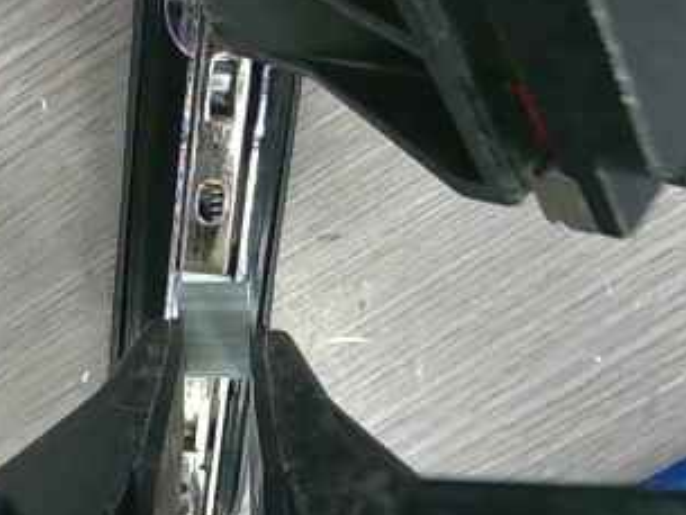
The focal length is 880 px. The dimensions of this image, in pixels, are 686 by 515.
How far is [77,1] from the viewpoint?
200 millimetres

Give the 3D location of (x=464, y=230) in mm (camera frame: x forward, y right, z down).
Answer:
(236, 31, -7)

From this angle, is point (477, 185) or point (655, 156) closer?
point (655, 156)

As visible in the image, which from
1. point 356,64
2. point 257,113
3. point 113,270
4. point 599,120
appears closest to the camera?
point 599,120

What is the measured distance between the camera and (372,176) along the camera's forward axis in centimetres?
22.7

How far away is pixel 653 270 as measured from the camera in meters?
0.251

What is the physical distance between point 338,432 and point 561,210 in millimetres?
33

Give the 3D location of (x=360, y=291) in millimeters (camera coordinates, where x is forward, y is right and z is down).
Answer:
(234, 4, 9)

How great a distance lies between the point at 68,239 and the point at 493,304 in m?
0.113

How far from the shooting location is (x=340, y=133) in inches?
8.76

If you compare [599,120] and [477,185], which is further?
[477,185]

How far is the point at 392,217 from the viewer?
23.1cm

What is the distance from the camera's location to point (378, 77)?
136mm

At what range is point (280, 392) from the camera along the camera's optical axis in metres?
0.109

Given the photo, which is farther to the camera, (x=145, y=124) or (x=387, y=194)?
(x=387, y=194)

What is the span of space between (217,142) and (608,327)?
13.1 centimetres

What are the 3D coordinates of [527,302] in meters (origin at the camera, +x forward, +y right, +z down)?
(0.245, 0.048, 0.012)

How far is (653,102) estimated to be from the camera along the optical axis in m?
0.079

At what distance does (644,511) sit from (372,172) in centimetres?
19.3

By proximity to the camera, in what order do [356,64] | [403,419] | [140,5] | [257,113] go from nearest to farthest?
[356,64]
[257,113]
[140,5]
[403,419]

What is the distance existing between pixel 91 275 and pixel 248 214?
6.4 centimetres

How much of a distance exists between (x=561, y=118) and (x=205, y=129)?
10.4 cm

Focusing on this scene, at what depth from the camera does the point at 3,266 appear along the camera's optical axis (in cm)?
21.2
